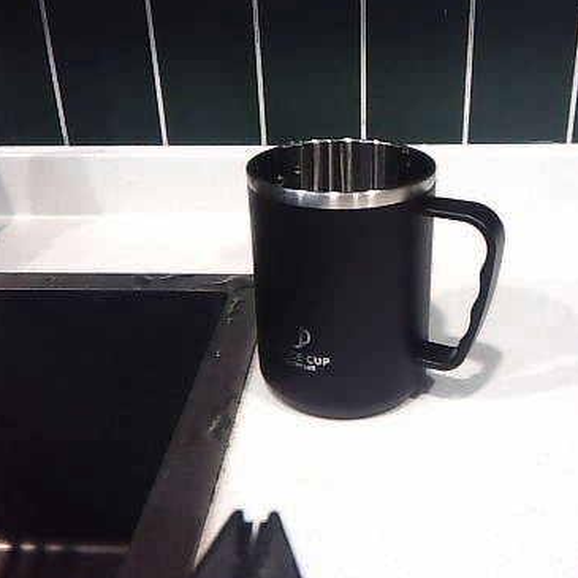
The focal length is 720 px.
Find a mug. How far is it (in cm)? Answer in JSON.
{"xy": [346, 287], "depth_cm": 29.7}
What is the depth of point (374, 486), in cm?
28.9
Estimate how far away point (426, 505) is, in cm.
27.9
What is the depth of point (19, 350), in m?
0.461
